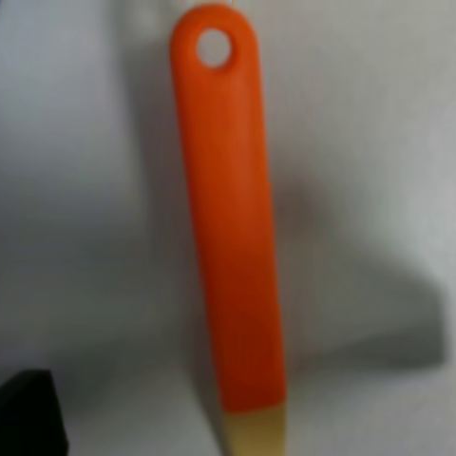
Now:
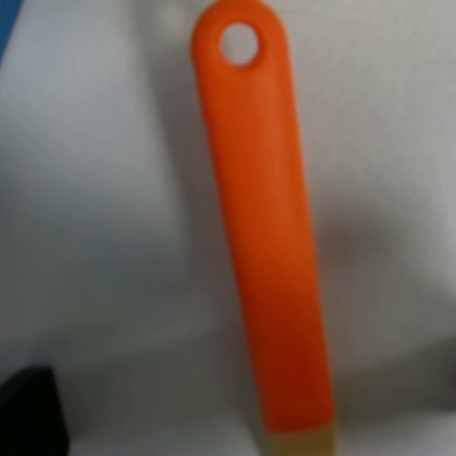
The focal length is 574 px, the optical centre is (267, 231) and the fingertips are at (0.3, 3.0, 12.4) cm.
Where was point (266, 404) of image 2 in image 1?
[226, 386]
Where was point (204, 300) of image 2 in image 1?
[167, 290]
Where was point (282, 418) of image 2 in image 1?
[241, 399]
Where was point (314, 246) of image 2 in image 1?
[277, 235]
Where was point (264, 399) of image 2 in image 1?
[224, 381]
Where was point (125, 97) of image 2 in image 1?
[98, 89]
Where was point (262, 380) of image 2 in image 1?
[223, 363]
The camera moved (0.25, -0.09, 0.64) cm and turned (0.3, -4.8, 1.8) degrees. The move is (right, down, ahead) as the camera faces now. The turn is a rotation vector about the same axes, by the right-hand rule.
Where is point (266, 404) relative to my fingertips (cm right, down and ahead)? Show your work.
Same point in image 1: (226, 386)
Lens distortion: small
Without the rotation = (226, 386) rotated by (-0.3, 4.8, -1.8) degrees = (279, 389)
Disparity in y = 389 − 404 = -15 px
Pixels from centre = 389 − 231 = 158 px
Depth = (focal length × move down − pixels from centre × move ahead) / disparity = (574 × (-0.09) − 158 × 0.64) / (-15) = (-51.66 − 101.12) / (-15) = -152.78 / (-15) = 10.2 cm
Right of the camera = (x − centre x) × depth / focal length = (266 − 267) × 10.2 / 574 = 0.0 cm
Down from the camera = (y − centre y) × depth / focal length = (404 − 231) × 10.2 / 574 = 3.1 cm
From the fingertips = (right, down, depth) − fingertips = (0.0, 3.1, 10.2) − (0.3, 3.0, 12.4) = (-0.3, 0.1, -2.2) cm
Between the fingers? yes
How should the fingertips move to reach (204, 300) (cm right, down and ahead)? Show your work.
Same point in image 1: (167, 290)
Lens distortion: small
Without the rotation = (167, 290) rotated by (-0.3, 4.8, -1.8) degrees = (218, 295)
Disparity in x = 218 − 204 = 14 px
Pixels from centre = 218 − 267 = -49 px
Depth = (focal length × move right − pixels from centre × move ahead) / disparity = (574 × 0.25 − (-49) × 0.64) / 14 = (143.5 − (-31.36)) / 14 = 174.86 / 14 = 12.5 cm
Right of the camera = (x − centre x) × depth / focal length = (204 − 267) × 12.5 / 574 = -1.4 cm
Down from the camera = (y − centre y) × depth / focal length = (300 − 231) × 12.5 / 574 = 1.5 cm
From the fingertips = (right, down, depth) − fingertips = (-1.4, 1.5, 12.5) − (0.3, 3.0, 12.4) = (-1.7, -1.5, 0.1) cm
Between the fingers? maybe
